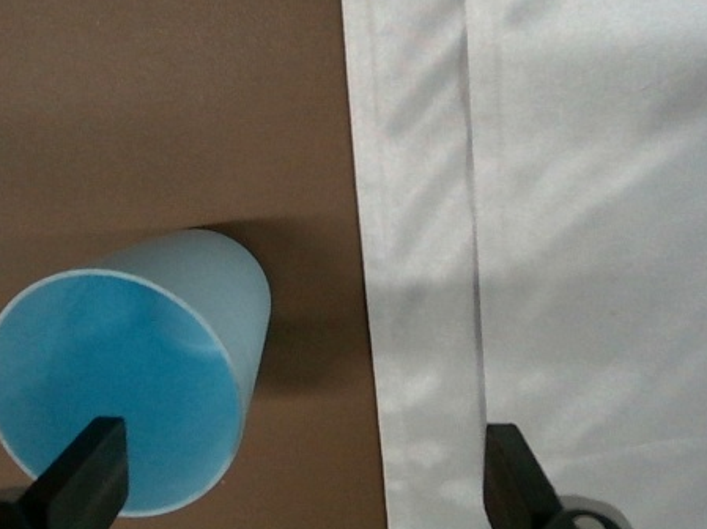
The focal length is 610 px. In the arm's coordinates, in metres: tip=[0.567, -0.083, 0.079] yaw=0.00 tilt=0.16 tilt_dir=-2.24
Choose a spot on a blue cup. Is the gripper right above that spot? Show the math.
Blue cup: pixel (145, 337)
Spot straight below the gripper: (339, 330)
Error right in the image ≈ -0.079 m
Error up in the image ≈ -0.002 m
Image right, in the arm's axes = (cos(yaw), sin(yaw)) = (cos(0.00), sin(0.00)) = (1.000, 0.000)
Image up, in the arm's axes = (-sin(yaw), cos(yaw)) = (0.000, 1.000)
Move = error right × image right + error up × image up = -0.079 × (1.000, 0.000) + (-0.002) × (0.000, 1.000) = (-0.079, -0.002) m
New position = tip + move = (0.567, -0.083) + (-0.079, -0.002) = (0.488, -0.085) m
Length of the move = √((-0.079)² + (-0.002)²) = 0.079 m
Lined up (within 0.02 m)? 0.079 ≥ 0.02, so no
